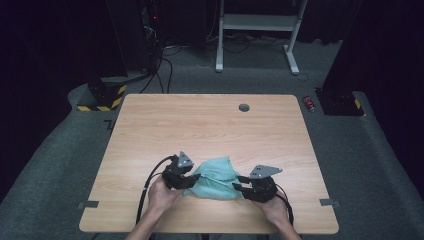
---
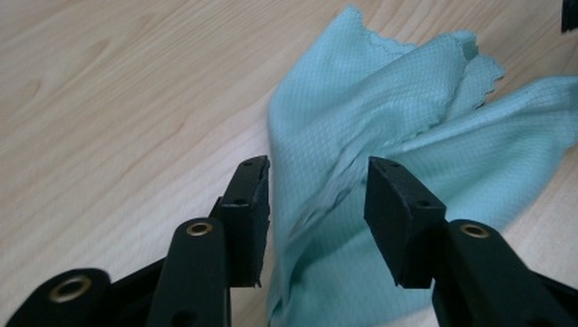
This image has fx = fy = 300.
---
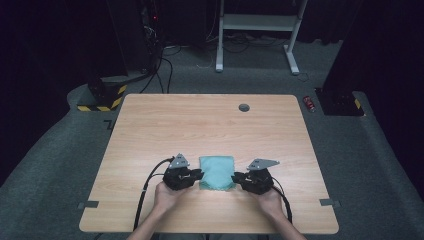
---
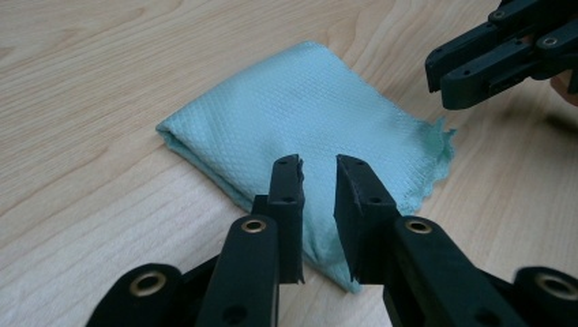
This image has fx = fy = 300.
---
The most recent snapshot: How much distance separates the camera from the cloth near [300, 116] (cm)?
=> 17.3 centimetres
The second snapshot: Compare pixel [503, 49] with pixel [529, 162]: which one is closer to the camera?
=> pixel [529, 162]
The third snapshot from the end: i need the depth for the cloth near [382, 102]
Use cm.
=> 15.2 centimetres
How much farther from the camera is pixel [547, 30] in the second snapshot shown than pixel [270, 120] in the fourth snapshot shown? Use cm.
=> 3.9 centimetres
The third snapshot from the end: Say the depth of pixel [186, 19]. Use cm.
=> 21.3 centimetres
